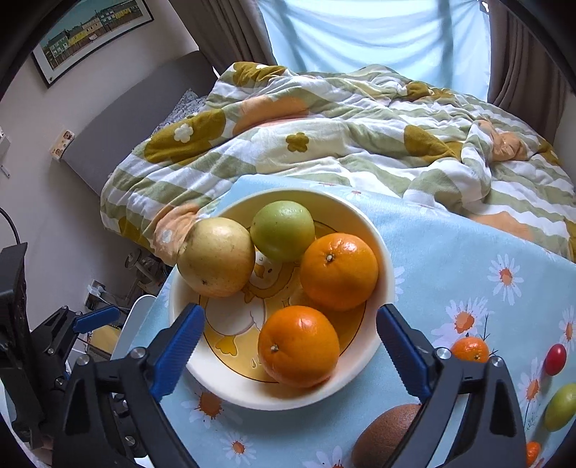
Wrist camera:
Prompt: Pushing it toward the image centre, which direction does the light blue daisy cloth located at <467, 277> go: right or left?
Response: Left.

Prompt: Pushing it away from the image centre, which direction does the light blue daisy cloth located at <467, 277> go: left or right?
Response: Right.

